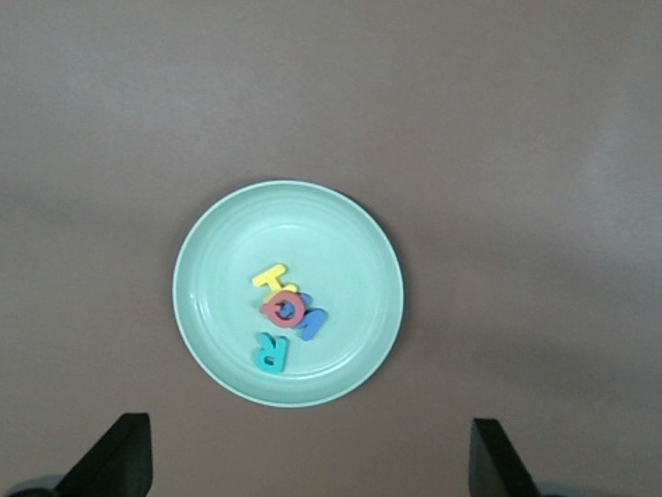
Compute the depth of the surface at (25, 416) in camera coordinates. Answer in centimeters. I'd say 52.9 cm.
What is the depth value of the surface at (508, 381)? Answer in centimeters. It's roughly 49.6 cm from the lens.
Given 70 cm, is the surface at (469, 31) nearer the camera than that? Return a boolean. True
For the log: distance between the surface at (11, 156) and the surface at (25, 416)? Answer in centimeters. It comes to 24.8 cm.
What's the depth of the surface at (498, 83) in this frame? Answer in centimeters. Looks like 46.0 cm.
In this photo, does the surface at (157, 434) lie less than 100 cm from the point the shot was taken from? Return a boolean. True
